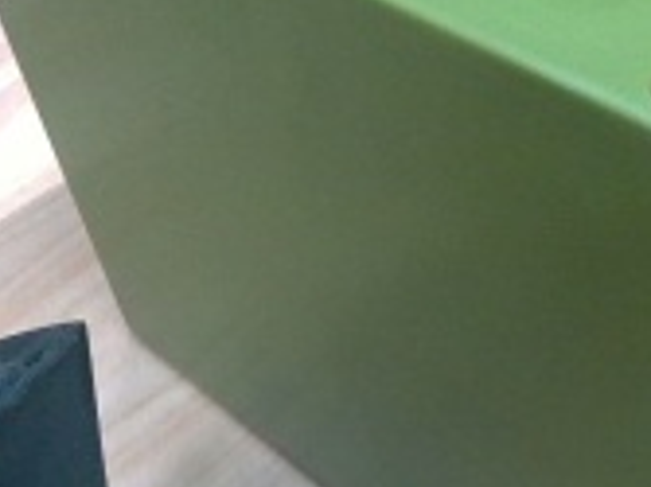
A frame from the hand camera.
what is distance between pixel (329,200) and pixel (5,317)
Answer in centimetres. 14.6 cm
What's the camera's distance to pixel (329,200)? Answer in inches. 4.5 in
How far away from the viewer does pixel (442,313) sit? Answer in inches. 4.3 in
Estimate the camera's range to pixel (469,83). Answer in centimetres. 8.3 cm
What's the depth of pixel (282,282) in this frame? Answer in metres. 0.141 m
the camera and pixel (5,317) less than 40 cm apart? yes
